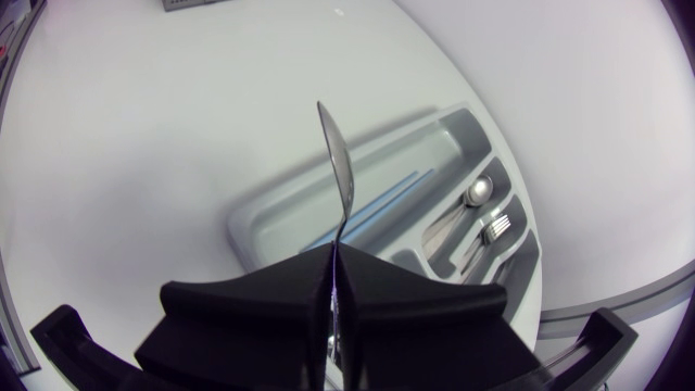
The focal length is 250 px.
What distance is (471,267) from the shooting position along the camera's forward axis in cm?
28.2

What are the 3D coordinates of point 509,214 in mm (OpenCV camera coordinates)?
(272, 50, 320)

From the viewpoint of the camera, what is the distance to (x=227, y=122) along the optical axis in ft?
0.714

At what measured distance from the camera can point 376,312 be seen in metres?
0.038

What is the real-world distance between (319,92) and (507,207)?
32.5 cm

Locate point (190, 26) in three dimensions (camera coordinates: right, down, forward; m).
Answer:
(-0.196, -0.209, 0.236)

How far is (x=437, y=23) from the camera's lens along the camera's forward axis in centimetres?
50.1

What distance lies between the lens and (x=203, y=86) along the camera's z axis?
21.8 centimetres

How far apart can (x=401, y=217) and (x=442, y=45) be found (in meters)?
0.516

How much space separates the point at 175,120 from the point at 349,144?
0.606 feet

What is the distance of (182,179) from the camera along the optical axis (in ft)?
0.595

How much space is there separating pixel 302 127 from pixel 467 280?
27.5 centimetres

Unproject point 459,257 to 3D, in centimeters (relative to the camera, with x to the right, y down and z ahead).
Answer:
(14.0, 8.6, 25.0)

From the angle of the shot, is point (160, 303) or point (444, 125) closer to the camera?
point (160, 303)

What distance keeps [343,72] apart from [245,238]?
25.4cm

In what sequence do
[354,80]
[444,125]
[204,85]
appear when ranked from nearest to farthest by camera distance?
[204,85] < [354,80] < [444,125]

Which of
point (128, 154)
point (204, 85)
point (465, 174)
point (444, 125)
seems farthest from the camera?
point (444, 125)

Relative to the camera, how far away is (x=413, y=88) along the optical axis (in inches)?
14.70

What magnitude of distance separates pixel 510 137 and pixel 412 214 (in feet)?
1.498

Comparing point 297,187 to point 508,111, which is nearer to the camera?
point 297,187

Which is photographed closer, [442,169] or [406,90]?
[442,169]

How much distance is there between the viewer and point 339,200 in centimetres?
23.6

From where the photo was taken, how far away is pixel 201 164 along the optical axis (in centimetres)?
19.3
